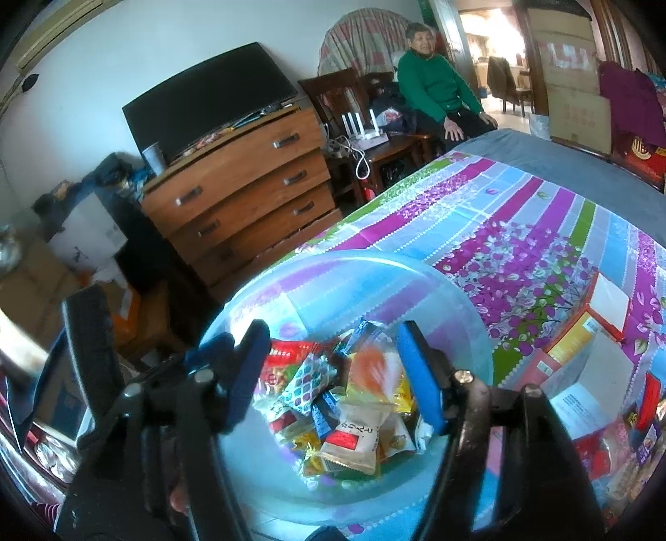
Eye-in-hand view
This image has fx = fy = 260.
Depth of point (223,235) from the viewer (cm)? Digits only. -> 102.6
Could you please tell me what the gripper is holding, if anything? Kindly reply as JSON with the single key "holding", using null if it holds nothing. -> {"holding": null}
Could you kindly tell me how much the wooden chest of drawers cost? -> I'm afraid I can't tell its price from the photo.
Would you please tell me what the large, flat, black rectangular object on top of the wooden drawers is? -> It is a flat-screen television.
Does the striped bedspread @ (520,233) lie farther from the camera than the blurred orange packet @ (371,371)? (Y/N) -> Y.
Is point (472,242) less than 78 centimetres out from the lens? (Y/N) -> Y.
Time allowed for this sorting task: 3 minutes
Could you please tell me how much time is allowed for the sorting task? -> 3 minutes
